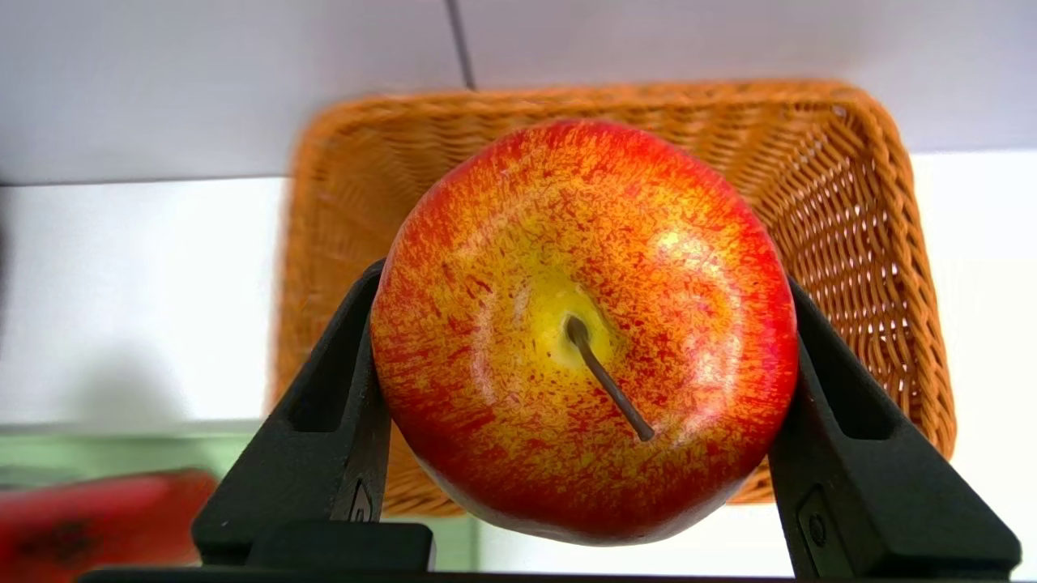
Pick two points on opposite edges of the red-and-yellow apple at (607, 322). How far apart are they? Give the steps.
True span ≈ 6.6 cm
Edges: (415, 453), (758, 221)
Span in the image = √((758 - 415)² + (453 - 221)²) = 414 px
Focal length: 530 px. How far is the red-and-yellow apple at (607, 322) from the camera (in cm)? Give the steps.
Distance from the camera = focal length × true span / span in the image = 530 × 6.6 / 414 = 8.4 cm
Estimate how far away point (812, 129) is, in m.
0.270
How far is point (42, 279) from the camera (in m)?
0.352
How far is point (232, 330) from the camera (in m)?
0.338
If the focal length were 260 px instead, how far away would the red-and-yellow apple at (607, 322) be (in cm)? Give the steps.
Distance from the camera = focal length × true span / span in the image = 260 × 6.6 / 414 = 4.1 cm
